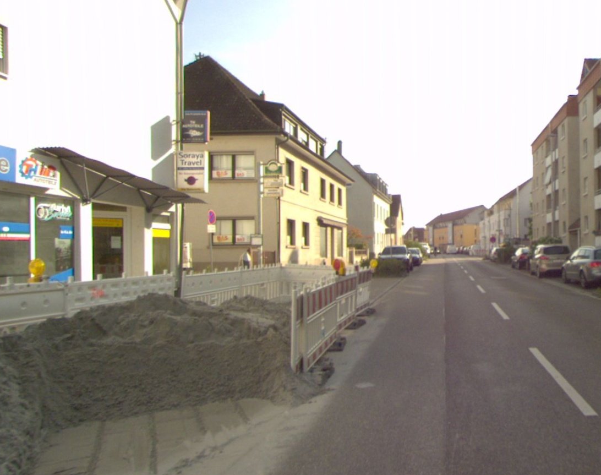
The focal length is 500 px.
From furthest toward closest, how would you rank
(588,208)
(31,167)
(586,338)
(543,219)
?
1. (543,219)
2. (588,208)
3. (31,167)
4. (586,338)

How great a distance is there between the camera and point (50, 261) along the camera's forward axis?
46.2 ft

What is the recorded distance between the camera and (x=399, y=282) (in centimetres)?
2222

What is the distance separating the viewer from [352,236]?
49.3 metres

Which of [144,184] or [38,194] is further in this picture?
[144,184]

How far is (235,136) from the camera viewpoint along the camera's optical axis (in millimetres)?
26083

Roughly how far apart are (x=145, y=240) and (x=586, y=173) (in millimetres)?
29500

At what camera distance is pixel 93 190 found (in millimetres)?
13093

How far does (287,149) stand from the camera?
27.4m

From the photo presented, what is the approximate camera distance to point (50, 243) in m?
14.1

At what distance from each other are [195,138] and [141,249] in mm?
3517

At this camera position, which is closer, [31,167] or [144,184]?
[31,167]

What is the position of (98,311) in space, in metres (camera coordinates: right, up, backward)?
(-2.40, -0.96, -7.48)

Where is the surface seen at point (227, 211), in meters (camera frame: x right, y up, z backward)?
(-3.09, 1.27, -26.58)

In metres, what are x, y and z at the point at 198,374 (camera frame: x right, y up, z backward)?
(-0.98, -1.47, -5.90)

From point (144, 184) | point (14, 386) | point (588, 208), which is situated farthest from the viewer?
point (588, 208)

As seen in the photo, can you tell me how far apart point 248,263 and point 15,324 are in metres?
16.4

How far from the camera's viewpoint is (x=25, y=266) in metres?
11.4

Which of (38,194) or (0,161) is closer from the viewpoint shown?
(0,161)

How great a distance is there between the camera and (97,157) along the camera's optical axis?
1323cm

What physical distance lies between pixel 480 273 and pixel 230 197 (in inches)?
527

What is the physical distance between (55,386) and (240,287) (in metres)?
5.31

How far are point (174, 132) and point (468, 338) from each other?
11136 mm
